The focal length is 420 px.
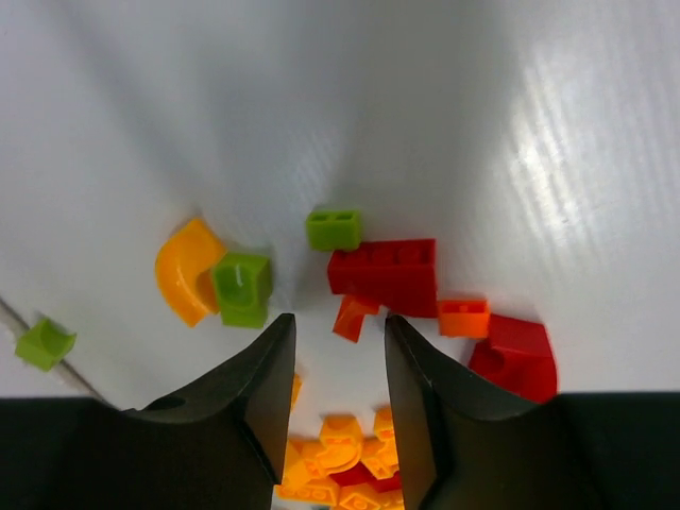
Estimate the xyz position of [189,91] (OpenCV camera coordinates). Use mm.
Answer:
(-46, -48, 120)

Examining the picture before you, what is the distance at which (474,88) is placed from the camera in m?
0.10

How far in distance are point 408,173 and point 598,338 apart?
84mm

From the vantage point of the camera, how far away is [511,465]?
4.6cm

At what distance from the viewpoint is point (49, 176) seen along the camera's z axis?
146mm

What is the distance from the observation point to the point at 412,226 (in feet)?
0.42

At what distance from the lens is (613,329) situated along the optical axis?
0.13 metres

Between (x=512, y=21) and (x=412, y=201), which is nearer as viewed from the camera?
(x=512, y=21)

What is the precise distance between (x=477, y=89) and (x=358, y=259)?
0.187 feet

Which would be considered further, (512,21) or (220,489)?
(512,21)

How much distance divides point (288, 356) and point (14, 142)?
0.393 feet

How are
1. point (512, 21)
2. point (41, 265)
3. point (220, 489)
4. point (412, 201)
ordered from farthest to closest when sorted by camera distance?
point (41, 265), point (412, 201), point (512, 21), point (220, 489)

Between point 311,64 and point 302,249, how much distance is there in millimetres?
58

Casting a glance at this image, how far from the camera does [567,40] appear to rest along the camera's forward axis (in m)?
0.10

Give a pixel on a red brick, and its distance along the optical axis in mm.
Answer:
(385,271), 124 mm

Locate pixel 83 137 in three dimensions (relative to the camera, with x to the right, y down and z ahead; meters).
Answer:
(-0.086, -0.040, 0.135)

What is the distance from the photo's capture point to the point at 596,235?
0.12m

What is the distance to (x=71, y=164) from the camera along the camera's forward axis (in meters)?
0.14
